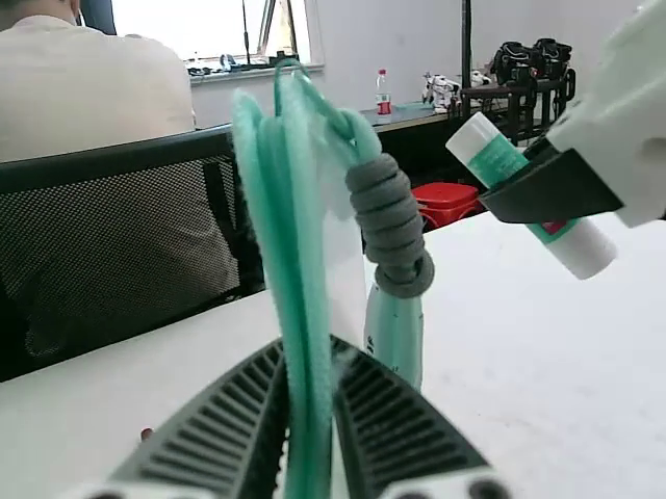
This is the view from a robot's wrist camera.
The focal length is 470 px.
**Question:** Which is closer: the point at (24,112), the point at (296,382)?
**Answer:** the point at (296,382)

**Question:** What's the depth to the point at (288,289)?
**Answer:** 10.7 cm

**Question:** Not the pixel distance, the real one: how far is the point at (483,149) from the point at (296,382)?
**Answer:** 13.5 cm

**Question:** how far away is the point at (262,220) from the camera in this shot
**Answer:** 10.4 cm

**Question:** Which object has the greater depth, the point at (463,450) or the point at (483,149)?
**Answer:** the point at (483,149)

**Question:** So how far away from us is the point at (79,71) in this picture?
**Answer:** 69.7 cm

